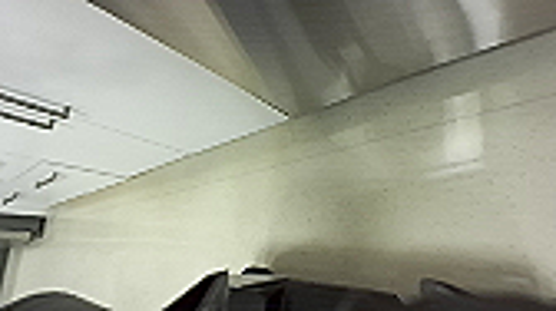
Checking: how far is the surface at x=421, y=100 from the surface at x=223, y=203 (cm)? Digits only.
73.6
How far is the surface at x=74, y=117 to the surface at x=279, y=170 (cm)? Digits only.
63.1
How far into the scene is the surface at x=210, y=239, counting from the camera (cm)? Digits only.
110.2
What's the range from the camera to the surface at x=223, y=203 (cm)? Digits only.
110.5
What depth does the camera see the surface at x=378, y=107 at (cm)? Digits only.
82.8
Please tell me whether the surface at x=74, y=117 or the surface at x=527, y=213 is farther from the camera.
surface at x=74, y=117
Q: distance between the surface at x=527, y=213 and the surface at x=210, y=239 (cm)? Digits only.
92.5
